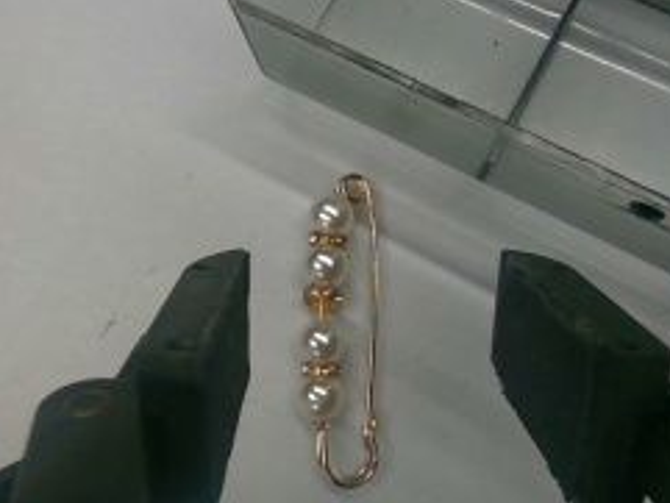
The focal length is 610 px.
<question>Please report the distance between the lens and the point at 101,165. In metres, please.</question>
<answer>The point at 101,165 has a depth from the camera of 0.168 m.</answer>
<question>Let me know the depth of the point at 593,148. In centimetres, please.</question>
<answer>The estimated depth of the point at 593,148 from the camera is 15.5 cm.</answer>
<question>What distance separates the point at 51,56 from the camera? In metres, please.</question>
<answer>Relative to the camera, the point at 51,56 sits at a depth of 0.176 m.</answer>
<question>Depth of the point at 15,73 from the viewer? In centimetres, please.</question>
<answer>The camera sees the point at 15,73 at a depth of 17.6 cm.</answer>
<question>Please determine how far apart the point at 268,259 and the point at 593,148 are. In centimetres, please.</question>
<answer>The straight-line distance between the point at 268,259 and the point at 593,148 is 8.8 cm.</answer>
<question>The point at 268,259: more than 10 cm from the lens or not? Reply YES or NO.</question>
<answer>YES</answer>
